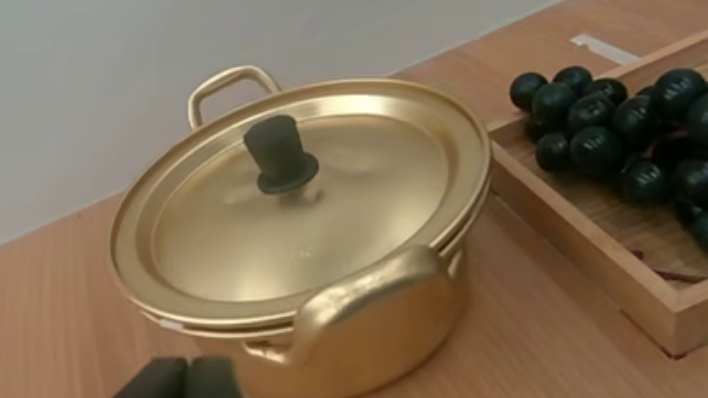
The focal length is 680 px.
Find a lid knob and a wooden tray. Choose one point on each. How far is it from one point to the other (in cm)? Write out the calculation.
Lid knob: pixel (276, 146), depth ≈ 27.6 cm
Wooden tray: pixel (579, 215), depth ≈ 29.1 cm
Difference in the image plane ≈ 13.5 cm
Depth difference = 29.1 - 27.6 = 1.5 cm
Distance = sqrt(difference in the image plane^2 + depth difference^2) = sqrt(13.5^2 + 1.5^2) = 13.6 cm
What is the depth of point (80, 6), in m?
0.425
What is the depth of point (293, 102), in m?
0.352
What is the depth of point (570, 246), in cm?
29.9
